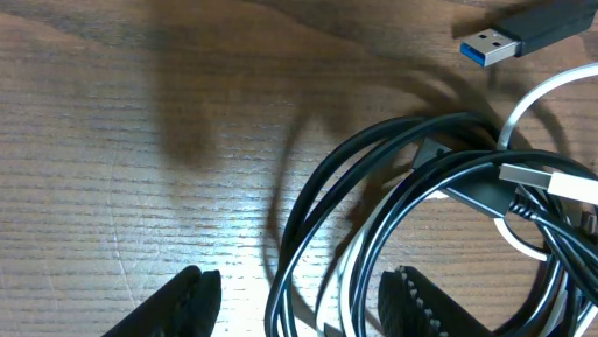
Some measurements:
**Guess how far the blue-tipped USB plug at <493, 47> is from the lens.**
0.11 meters

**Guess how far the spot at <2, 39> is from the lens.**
0.11 meters

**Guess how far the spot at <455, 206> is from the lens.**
0.14 meters

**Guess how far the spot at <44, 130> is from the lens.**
0.11 meters

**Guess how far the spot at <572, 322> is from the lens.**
0.15 meters

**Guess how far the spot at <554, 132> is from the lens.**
0.14 meters

